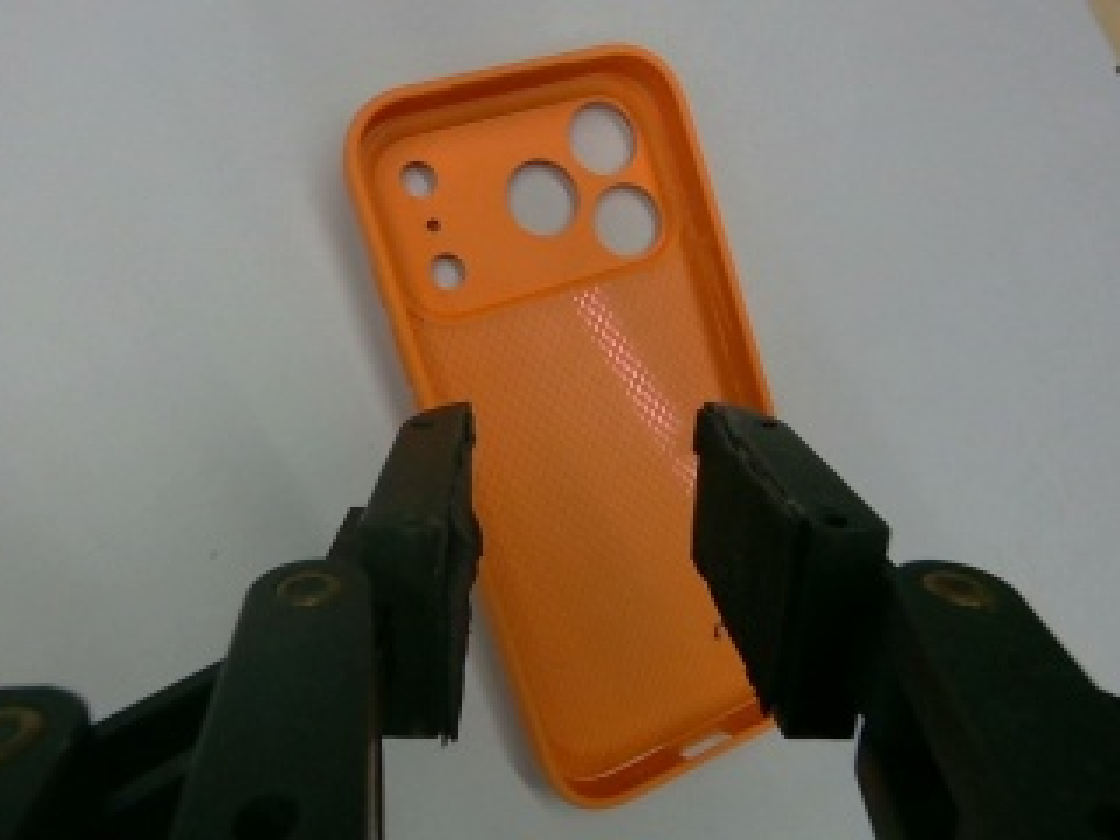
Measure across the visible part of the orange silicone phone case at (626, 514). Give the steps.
Physical size ≈ 15.6 cm
Edge pixels: (495, 72), (699, 760)
Apparent size = √((699 − 495)² + (760 − 72)²) = 718 px
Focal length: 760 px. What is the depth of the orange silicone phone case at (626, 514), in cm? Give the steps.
Distance from the camera = focal length × physical size / apparent size = 760 × 15.6 / 718 = 16.5 cm
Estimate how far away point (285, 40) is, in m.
0.156
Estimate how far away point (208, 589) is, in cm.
14.7
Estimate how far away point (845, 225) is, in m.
0.191
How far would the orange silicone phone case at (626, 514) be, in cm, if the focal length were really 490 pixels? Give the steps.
Distance from the camera = focal length × physical size / apparent size = 490 × 15.6 / 718 = 10.6 cm
